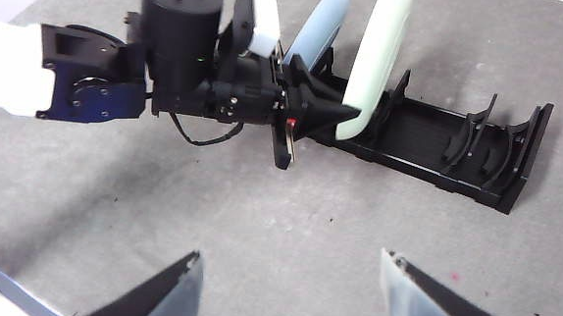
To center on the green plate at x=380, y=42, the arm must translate right.
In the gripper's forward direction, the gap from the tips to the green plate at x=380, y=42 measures 33.0 cm.
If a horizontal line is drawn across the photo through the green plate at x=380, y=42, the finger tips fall below it.
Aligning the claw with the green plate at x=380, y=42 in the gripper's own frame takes 7.8 cm to the right and 3.9 cm up.
